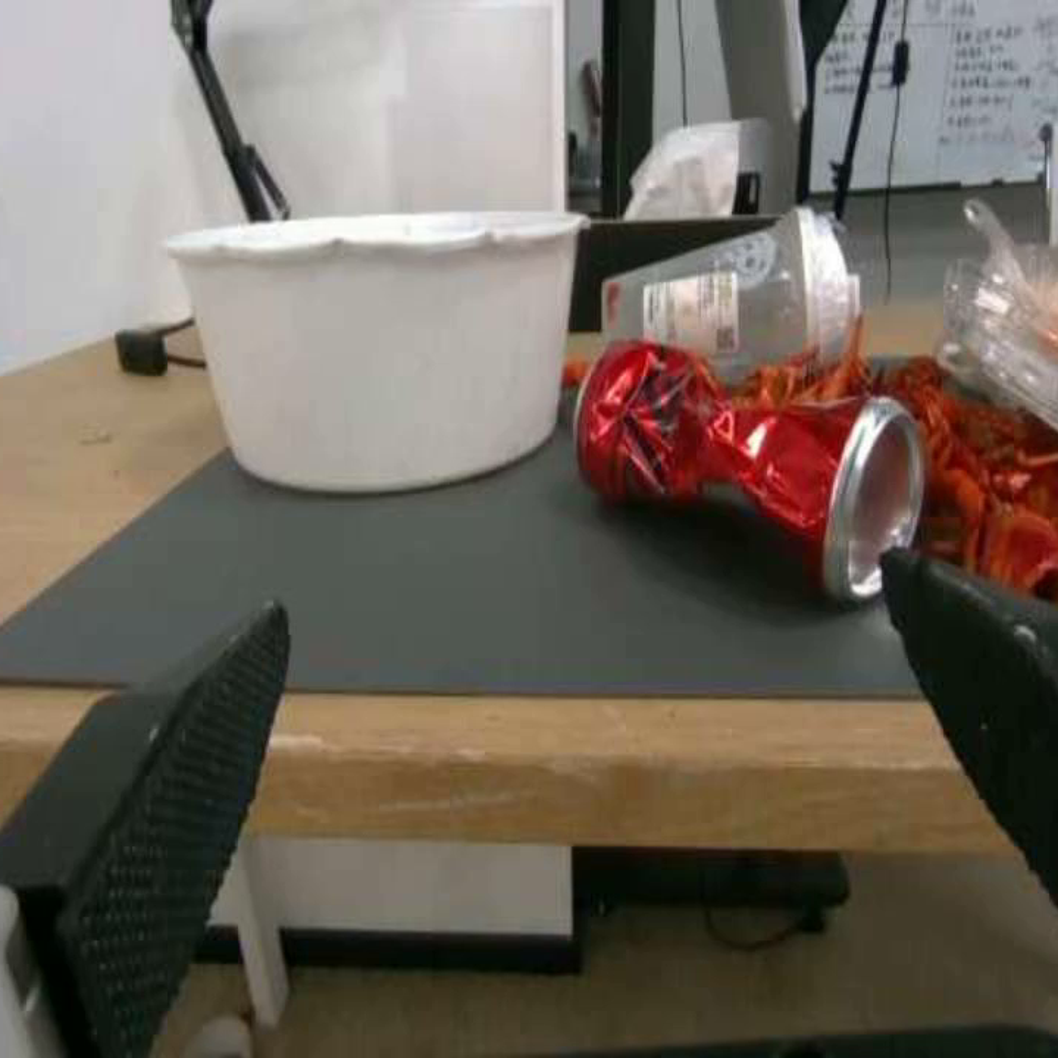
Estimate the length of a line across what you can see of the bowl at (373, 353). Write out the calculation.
Actual span ≈ 17.5 cm
Endpoints: (208, 361), (563, 345)
Apparent span = √((563 − 208)² + (361 − 345)²) = 355 px
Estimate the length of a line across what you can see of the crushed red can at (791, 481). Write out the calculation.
Actual span ≈ 13.1 cm
Endpoints: (574, 430), (919, 511)
Apparent span = √((919 − 574)² + (511 − 430)²) = 354 px
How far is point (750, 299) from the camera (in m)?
0.43
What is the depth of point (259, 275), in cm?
30.5
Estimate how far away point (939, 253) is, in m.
2.44
